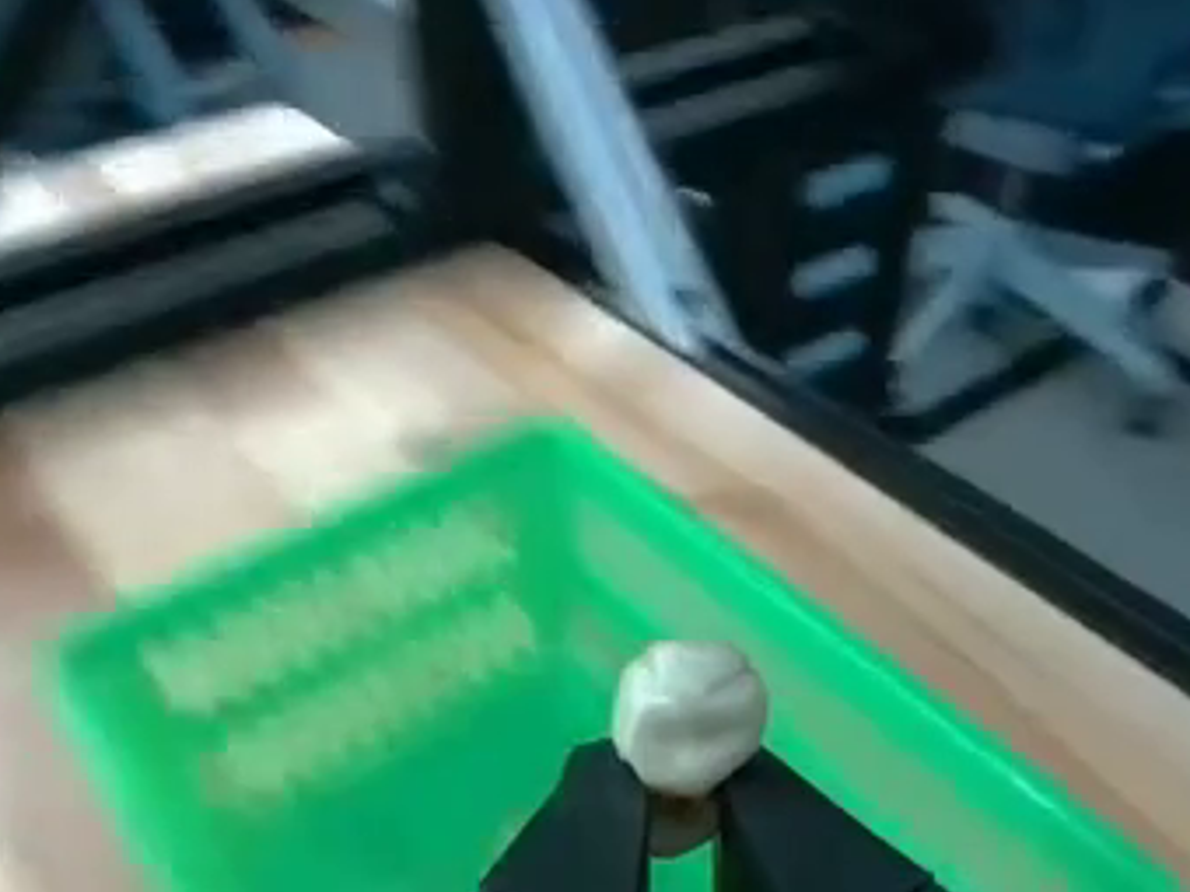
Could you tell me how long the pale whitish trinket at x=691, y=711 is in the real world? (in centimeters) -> ~1.9 cm.
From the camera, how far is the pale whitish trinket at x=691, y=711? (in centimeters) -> ~9.7 cm.
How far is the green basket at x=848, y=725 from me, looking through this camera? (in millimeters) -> ~193 mm.
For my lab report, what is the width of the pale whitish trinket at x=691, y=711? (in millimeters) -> ~13 mm.
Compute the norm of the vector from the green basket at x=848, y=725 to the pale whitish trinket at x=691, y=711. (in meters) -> ~0.104 m.
